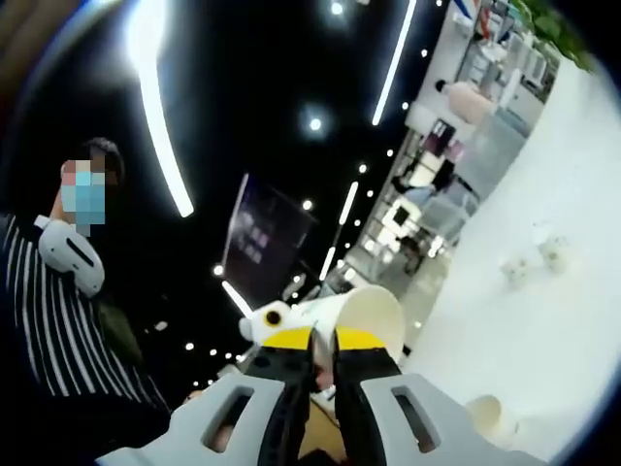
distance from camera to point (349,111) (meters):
3.1
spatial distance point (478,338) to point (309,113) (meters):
3.1
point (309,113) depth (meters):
2.6
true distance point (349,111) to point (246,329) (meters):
3.7
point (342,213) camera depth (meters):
5.2
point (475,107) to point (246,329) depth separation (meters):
1.1
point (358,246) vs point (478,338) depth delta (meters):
5.7
